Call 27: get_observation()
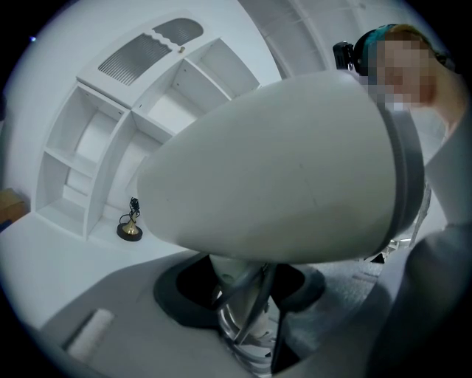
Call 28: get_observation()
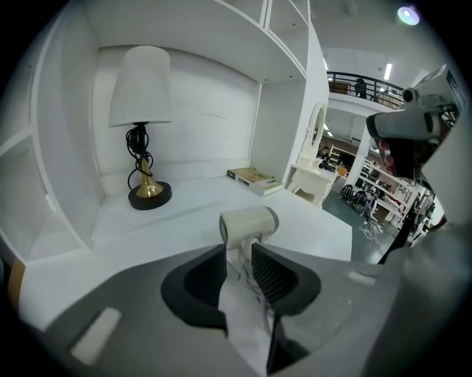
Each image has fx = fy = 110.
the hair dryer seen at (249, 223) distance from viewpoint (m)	0.192
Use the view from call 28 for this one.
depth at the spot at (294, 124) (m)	0.398
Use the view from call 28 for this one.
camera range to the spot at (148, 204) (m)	0.244
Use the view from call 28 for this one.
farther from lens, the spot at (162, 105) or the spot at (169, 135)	spot at (169, 135)
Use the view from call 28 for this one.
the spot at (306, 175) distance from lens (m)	1.009
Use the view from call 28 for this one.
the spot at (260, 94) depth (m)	0.462
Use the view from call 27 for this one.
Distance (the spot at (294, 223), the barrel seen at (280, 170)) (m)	0.023
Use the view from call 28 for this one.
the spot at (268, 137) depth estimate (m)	0.511
